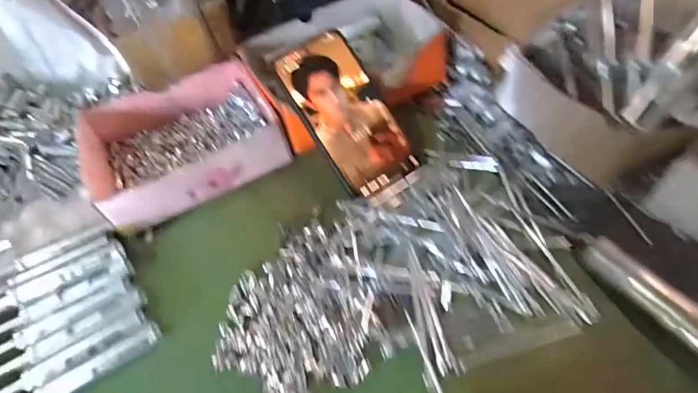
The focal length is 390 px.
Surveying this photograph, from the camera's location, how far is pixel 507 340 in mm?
271

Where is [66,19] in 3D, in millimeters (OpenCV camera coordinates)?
(-364, -228, 507)

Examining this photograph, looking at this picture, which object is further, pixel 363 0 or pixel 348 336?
pixel 363 0

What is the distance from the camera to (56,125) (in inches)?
18.51

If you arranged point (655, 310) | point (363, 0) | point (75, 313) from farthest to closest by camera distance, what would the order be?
point (363, 0) → point (75, 313) → point (655, 310)

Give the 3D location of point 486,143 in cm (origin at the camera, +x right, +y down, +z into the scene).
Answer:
(13.1, -5.0, 37.3)

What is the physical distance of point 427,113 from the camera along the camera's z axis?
1.374 feet

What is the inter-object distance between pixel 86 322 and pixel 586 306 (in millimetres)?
378

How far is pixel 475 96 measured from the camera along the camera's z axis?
0.398 metres

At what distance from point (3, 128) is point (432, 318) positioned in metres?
0.515

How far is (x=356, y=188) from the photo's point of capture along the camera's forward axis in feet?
1.149

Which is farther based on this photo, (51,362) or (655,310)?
(51,362)

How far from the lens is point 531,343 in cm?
27.0

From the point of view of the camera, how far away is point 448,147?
0.374 m

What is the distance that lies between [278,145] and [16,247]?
0.272 m

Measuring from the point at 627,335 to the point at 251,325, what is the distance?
26.3 centimetres

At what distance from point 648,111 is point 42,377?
0.492 meters

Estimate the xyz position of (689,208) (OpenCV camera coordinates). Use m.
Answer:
(0.247, 0.009, 0.285)

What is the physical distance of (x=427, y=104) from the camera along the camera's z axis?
1.406 feet

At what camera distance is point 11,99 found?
20.23 inches

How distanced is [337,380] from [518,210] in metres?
0.193

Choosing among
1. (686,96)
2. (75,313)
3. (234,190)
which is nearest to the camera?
(686,96)

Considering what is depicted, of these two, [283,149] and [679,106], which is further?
[283,149]
